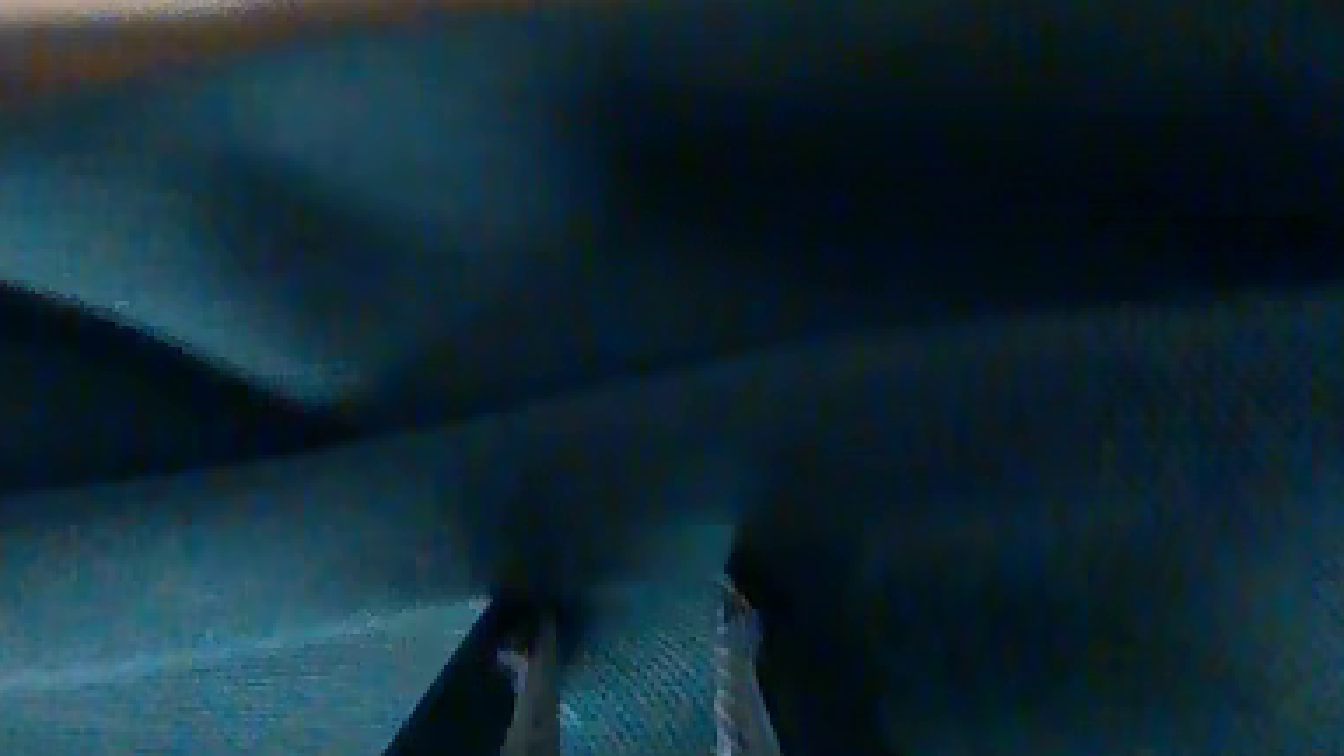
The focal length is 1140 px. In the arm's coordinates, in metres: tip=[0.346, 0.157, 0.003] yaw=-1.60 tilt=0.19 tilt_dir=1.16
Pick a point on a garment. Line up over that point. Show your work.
Garment: pixel (1111, 295)
Going straight down, the gripper lands at: (655, 570)
Error right in the image ≈ 0.037 m
Error up in the image ≈ 0.029 m
Image right, in the arm's axes = (cos(yaw), sin(yaw)) = (cos(-1.60), sin(-1.60)) = (-0.029, -1.000)
Image up, in the arm's axes = (-sin(yaw), cos(yaw)) = (1.000, -0.029)
Move = error right × image right + error up × image up = 0.037 × (-0.029, -1.000) + 0.029 × (1.000, -0.029) = (0.028, -0.038) m
Target = tip + move = (0.346, 0.157) + (0.028, -0.038) = (0.374, 0.119) m
Distance to move = √(0.028² + (-0.038)²) = 0.047 m
Lined up to begin with (within 0.02 m)? 0.047 ≥ 0.02, so no
